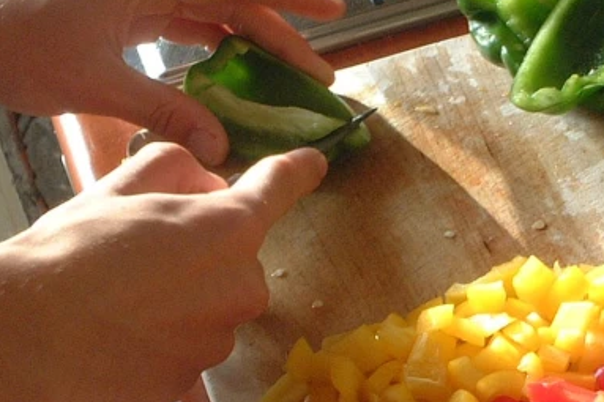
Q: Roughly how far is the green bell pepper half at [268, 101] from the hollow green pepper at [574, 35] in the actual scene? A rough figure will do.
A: approx 5 in
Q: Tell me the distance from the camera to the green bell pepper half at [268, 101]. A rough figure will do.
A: Maybe 33 in.
